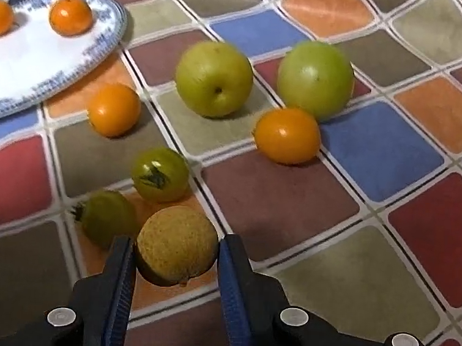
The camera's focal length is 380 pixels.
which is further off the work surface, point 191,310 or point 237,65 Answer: point 237,65
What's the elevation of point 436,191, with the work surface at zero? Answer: ~0.0 inches
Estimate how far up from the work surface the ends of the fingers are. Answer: ~2.0 inches
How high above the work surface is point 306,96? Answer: ~1.0 inches
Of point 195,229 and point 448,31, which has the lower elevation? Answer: point 448,31
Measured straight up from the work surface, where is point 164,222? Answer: ~2.7 inches
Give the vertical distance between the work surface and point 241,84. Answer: ~1.1 inches
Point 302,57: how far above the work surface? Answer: ~1.6 inches
